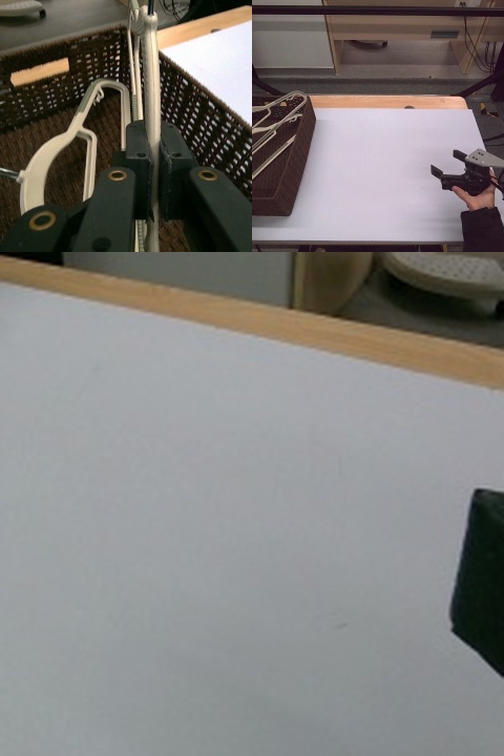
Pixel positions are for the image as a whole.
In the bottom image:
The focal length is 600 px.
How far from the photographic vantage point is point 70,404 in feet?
1.27

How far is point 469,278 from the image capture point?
1.78m

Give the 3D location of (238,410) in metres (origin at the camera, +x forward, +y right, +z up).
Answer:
(0.385, -0.010, 0.060)

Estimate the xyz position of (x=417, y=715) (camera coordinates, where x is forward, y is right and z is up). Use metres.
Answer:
(0.237, 0.058, -0.077)

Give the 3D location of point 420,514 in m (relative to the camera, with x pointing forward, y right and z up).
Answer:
(0.318, 0.081, -0.005)

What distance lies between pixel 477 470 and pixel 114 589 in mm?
203

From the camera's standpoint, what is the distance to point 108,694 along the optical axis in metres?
0.23

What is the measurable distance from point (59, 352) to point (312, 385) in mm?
195

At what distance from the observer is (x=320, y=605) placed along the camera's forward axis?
27.3 centimetres

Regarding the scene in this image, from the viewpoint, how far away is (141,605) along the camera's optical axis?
0.875 feet

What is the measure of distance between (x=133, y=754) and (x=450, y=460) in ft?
0.76

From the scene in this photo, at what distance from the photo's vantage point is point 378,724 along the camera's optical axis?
0.23 m

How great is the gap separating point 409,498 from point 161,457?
0.14 m

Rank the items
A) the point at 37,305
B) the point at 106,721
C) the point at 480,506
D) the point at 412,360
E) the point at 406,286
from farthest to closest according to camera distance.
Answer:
the point at 406,286 > the point at 37,305 > the point at 412,360 > the point at 106,721 > the point at 480,506

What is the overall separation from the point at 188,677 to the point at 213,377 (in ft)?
0.77

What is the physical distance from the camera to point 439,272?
1.80 m

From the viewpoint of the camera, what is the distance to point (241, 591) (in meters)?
0.28

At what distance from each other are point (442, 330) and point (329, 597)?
65.13 inches

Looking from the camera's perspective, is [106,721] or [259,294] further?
[259,294]

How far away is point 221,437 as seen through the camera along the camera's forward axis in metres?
0.36

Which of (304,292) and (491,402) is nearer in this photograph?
(491,402)

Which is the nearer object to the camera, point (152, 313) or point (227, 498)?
point (227, 498)

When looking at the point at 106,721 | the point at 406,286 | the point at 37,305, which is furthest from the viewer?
the point at 406,286
